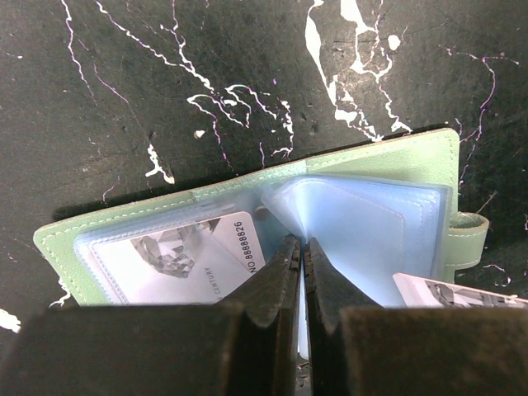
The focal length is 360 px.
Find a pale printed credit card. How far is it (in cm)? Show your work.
Location: (183, 264)
Edges: (109, 281), (261, 250)
Apparent size = √((261 − 109)² + (281 − 250)²) = 155 px
Actual size ≈ 6.0 cm
Depth = focal length × actual size / apparent size = 360 × 6.0 / 155 = 13.9 cm
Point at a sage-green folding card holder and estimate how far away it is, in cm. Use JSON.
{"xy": [417, 158], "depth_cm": 13.7}
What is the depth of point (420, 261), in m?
0.144
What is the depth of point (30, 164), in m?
0.120
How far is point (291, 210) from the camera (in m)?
0.136
